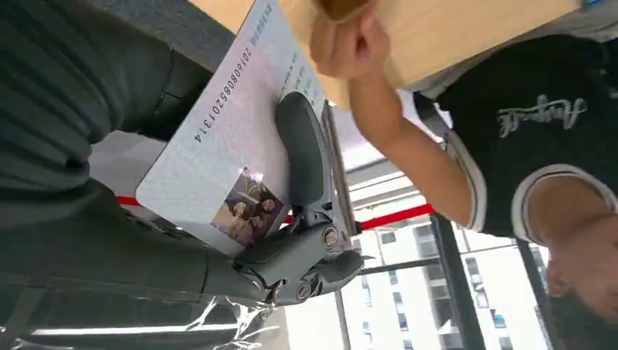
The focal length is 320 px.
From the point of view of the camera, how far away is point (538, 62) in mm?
667

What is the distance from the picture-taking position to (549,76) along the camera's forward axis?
65.0 cm

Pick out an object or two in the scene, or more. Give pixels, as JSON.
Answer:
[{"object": "white card", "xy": [234, 138]}]

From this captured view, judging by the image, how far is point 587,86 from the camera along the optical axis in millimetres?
628

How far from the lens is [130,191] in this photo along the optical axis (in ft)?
12.13

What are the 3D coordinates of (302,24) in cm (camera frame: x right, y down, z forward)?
(-1.0, -20.9, 42.9)

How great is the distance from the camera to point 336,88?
0.60m

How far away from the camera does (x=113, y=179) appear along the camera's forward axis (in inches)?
125.74

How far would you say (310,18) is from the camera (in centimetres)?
42.0

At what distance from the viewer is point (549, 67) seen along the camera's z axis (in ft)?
2.15
